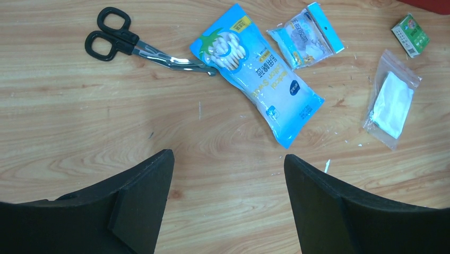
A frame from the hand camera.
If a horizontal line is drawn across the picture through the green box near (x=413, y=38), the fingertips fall below it.
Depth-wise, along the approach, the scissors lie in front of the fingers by 15.6 cm.
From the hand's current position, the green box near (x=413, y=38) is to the right.
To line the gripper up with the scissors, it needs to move 11.8 cm left.
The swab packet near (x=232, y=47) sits 17.3 cm from the gripper's fingertips.
